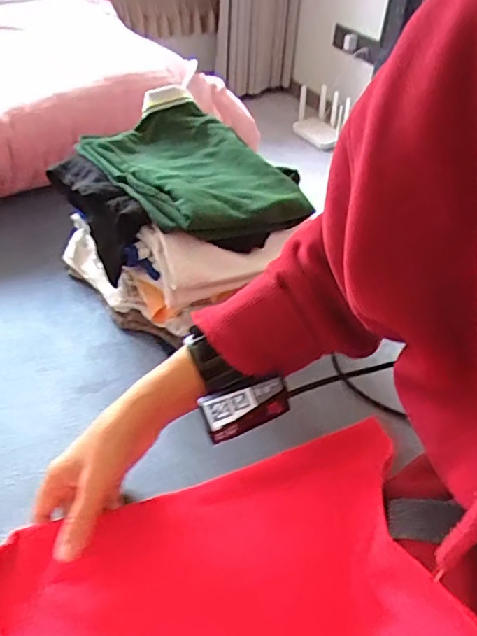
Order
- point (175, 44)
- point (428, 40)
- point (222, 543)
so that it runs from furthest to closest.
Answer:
1. point (175, 44)
2. point (222, 543)
3. point (428, 40)

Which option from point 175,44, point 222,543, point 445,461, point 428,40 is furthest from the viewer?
point 175,44

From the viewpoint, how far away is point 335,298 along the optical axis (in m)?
0.430

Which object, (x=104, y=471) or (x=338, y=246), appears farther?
(x=104, y=471)

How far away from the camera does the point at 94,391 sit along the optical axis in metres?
0.539

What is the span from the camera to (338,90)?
2186 mm

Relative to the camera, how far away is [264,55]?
2.500 meters

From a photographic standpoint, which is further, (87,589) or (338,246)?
(87,589)

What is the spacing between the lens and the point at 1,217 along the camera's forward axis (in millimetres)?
753

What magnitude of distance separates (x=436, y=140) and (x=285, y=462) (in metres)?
0.336

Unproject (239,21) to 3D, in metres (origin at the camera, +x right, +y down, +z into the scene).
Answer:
(0.005, -1.339, 2.450)

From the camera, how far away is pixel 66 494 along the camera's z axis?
1.377 ft

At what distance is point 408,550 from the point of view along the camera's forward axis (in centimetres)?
31.6

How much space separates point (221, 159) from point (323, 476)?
368 millimetres

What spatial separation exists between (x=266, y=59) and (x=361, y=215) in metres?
2.510

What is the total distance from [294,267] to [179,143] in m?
0.315

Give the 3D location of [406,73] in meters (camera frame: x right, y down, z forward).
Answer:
(0.072, -0.104, 0.229)

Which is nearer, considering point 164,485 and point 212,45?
point 164,485

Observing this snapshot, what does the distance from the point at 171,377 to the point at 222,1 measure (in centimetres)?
241.6

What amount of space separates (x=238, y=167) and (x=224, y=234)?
4.55 inches

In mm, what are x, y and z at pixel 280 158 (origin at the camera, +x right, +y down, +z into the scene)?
(147, -559, 1890)

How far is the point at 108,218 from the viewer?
1.853ft

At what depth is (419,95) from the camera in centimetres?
22.3
